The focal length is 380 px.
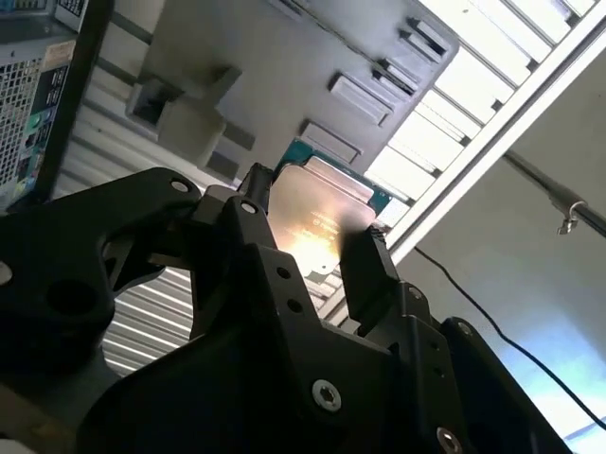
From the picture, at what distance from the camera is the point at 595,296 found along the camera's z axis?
1.578 meters

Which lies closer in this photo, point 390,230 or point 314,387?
point 314,387

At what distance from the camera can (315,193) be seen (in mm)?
133

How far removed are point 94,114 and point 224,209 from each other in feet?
0.986

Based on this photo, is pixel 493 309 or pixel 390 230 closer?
pixel 390 230

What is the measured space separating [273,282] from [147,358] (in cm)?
52.1

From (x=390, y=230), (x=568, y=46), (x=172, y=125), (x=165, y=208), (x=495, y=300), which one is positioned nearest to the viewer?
(x=165, y=208)

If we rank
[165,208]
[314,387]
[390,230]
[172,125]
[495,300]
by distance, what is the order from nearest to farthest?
[314,387] → [165,208] → [172,125] → [390,230] → [495,300]

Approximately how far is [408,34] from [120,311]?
1.461 feet

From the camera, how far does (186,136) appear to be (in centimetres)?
20.3

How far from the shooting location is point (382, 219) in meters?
0.404

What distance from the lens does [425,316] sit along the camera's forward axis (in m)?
0.109

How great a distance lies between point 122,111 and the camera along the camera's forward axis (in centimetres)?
33.8

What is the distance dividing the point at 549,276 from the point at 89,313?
5.892ft

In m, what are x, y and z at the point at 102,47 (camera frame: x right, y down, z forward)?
(-0.167, -0.149, 0.310)

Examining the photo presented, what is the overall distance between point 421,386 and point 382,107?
288mm

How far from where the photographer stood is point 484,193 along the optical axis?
4.248 ft

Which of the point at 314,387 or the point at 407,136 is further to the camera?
the point at 407,136

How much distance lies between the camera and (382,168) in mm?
372

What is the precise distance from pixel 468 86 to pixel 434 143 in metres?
0.057

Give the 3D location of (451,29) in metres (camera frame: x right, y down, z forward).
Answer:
(0.123, -0.162, 0.306)

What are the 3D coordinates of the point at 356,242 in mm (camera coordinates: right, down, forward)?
(21, 6, 143)

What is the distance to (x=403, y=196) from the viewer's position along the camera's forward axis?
391 millimetres
